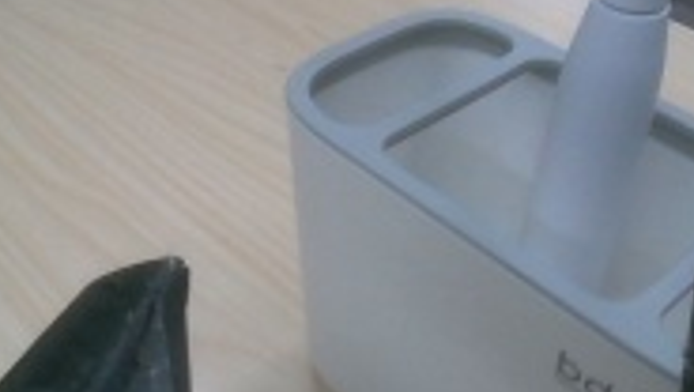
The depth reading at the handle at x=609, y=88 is 18.2 cm.
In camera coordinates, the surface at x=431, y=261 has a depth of 19.1 cm.
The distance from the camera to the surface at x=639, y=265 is 23.3 cm.
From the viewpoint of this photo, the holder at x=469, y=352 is 19.7 cm away.
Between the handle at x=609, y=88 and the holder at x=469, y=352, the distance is 7.0 cm.
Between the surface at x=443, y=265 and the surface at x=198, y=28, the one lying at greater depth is the surface at x=198, y=28.
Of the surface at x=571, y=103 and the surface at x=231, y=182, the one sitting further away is the surface at x=231, y=182.
